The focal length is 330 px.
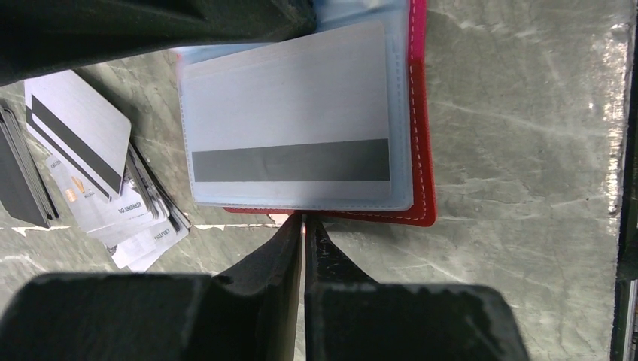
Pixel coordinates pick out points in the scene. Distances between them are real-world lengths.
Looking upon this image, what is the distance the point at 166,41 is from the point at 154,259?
17.3 centimetres

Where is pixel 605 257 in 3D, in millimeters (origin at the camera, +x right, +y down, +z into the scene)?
(98, 26, 109)

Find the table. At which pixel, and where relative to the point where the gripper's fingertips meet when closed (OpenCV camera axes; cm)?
(527, 113), offset (7.1, -3.9, -4.9)

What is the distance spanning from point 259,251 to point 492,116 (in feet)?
0.280

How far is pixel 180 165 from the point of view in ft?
0.567

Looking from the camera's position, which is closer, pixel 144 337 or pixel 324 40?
pixel 144 337

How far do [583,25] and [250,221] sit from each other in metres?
0.149

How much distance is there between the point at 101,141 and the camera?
0.567 feet

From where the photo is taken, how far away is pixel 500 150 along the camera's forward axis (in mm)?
108

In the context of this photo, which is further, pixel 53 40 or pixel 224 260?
pixel 224 260

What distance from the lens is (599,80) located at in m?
0.091

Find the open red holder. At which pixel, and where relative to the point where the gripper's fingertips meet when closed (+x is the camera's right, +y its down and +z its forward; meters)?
[420, 150], offset (0.042, -0.029, -0.037)

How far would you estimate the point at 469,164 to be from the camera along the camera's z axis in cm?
11.4

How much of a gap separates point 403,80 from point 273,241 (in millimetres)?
64

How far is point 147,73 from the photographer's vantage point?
156 mm

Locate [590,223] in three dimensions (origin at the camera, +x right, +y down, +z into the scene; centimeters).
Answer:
(9.1, 1.4, 10.7)

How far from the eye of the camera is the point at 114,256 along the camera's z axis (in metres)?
0.231

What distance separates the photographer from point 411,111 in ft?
0.342
